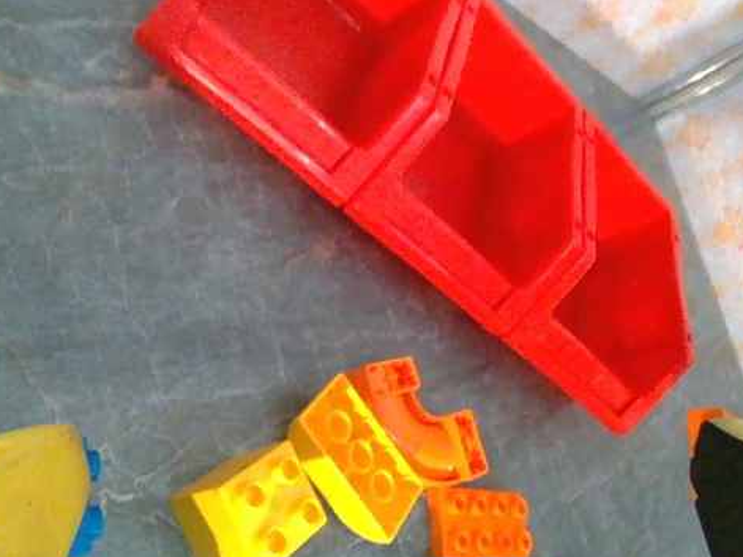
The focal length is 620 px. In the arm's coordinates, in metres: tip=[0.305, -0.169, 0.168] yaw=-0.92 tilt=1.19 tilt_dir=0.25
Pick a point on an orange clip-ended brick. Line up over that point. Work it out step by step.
Orange clip-ended brick: pixel (477, 523)
Where the gripper would land: (38, 541)
Error right in the image: about 0.195 m
Error up in the image: about 0.020 m
Image right, in the arm's axes = (cos(yaw), sin(yaw)) = (cos(-0.92), sin(-0.92)) = (0.606, -0.796)
Image up, in the arm's axes = (-sin(yaw), cos(yaw)) = (0.796, 0.606)
Move = error right * image right + error up * image up = 0.195 * (0.606, -0.796) + 0.020 * (0.796, 0.606) = (0.134, -0.143) m
New position = tip + move = (0.305, -0.169) + (0.134, -0.143) = (0.439, -0.312) m
Distance to move = sqrt(0.134^2 + (-0.143)^2) = 0.196 m
Lined up before moving (within 0.02 m)? 0.196 >= 0.02, so no
